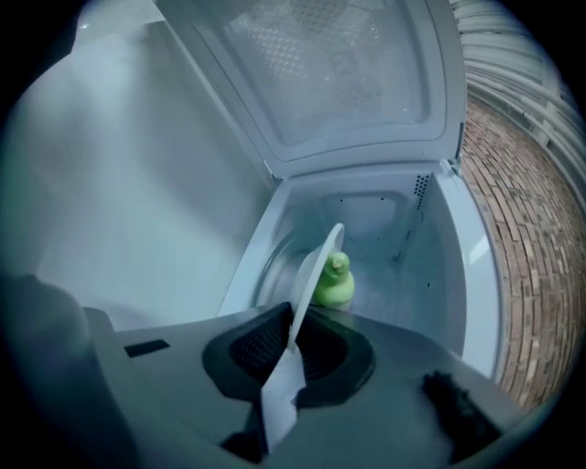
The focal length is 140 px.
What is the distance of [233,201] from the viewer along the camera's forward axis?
0.159 metres

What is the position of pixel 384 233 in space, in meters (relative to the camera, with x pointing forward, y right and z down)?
(0.237, 0.172, -0.001)

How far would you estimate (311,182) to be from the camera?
17.3cm

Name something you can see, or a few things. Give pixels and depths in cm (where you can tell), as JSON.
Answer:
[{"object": "white plate", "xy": [316, 267]}, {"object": "eggplant", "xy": [333, 279], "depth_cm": 9.4}]

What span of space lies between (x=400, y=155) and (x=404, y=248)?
18.9 centimetres

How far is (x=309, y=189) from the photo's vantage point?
18.2 cm

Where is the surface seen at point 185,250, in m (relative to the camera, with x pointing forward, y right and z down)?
(0.114, -0.106, 0.016)

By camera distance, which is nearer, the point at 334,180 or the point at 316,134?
the point at 316,134

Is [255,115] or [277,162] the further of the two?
[277,162]

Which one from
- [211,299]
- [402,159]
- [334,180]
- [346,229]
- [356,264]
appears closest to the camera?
[402,159]

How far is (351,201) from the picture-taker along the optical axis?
8.17 inches

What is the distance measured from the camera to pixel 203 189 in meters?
0.128

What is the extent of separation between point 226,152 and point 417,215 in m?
0.262

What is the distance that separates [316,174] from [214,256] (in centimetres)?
15.6

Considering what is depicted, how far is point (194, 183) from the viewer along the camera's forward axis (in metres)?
0.119

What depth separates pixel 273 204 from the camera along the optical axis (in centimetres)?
17.7

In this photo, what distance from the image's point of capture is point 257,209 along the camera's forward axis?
19.1 cm

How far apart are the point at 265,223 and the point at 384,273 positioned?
293mm
